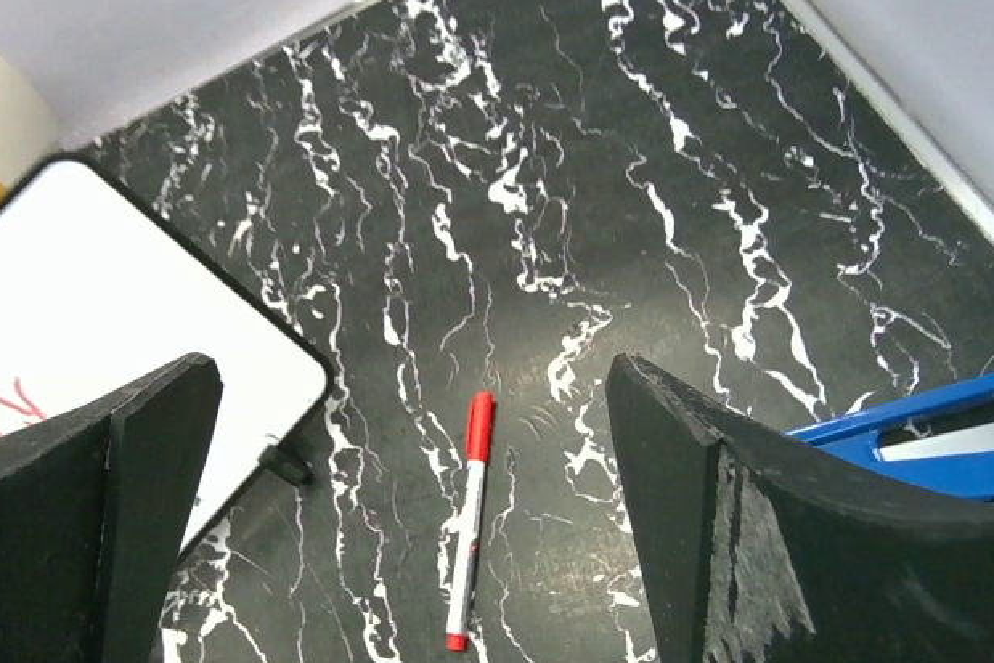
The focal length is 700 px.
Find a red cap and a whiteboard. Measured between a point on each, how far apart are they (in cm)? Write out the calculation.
Red cap: pixel (480, 410), depth: about 41.9 cm
Whiteboard: pixel (73, 297), depth: about 38.1 cm
Offset across the image: about 23.6 cm
Depth offset = 41.9 - 38.1 = 3.8 cm
Distance = sqrt(offset across the image^2 + depth offset^2) = sqrt(23.6^2 + 3.8^2) = 23.9 cm
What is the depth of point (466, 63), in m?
0.58
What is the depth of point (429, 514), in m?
0.41
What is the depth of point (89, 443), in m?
0.10
